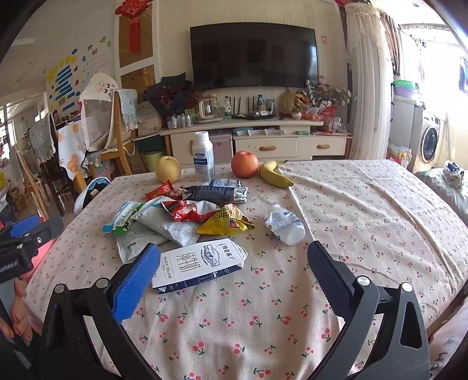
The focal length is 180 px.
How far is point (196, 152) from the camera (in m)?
0.463
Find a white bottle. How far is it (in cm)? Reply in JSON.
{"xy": [202, 148], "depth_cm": 45.4}
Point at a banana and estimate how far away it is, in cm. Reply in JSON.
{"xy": [267, 172], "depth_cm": 46.1}
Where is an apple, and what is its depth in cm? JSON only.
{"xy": [244, 164], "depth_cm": 47.5}
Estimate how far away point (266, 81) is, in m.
1.428
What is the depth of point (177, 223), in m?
0.302
